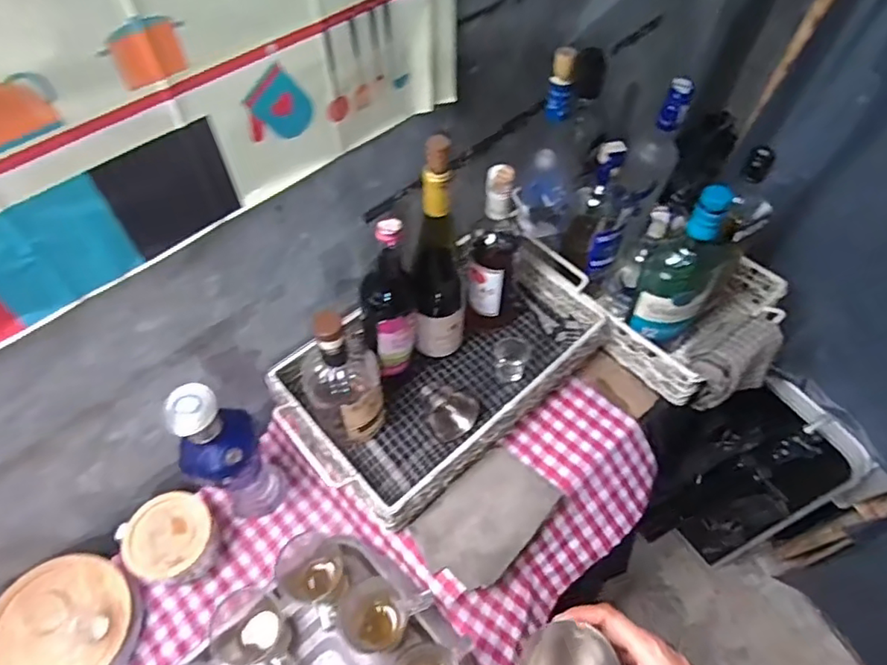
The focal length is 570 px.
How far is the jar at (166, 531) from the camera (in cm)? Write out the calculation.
Opposite edges: (115, 537), (218, 537)
True size: about 12.6 cm
Size in the image = 218 - 115 = 103 px
Depth = focal length * true size / size in the image = 570 * 12.6 / 103 = 69.7 cm
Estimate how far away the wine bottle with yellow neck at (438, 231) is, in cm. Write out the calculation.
Opposite edges: (429, 137), (442, 357)
True size: about 27.0 cm
Size in the image = sqrt((442 - 429)^2 + (357 - 137)^2) = 220 px
Depth = focal length * true size / size in the image = 570 * 27.0 / 220 = 70.0 cm
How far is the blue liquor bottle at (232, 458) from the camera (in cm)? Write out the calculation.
Opposite edges: (184, 384), (256, 517)
True size: about 17.7 cm
Size in the image = sqrt((256 - 184)^2 + (517 - 384)^2) = 151 px
Depth = focal length * true size / size in the image = 570 * 17.7 / 151 = 66.8 cm
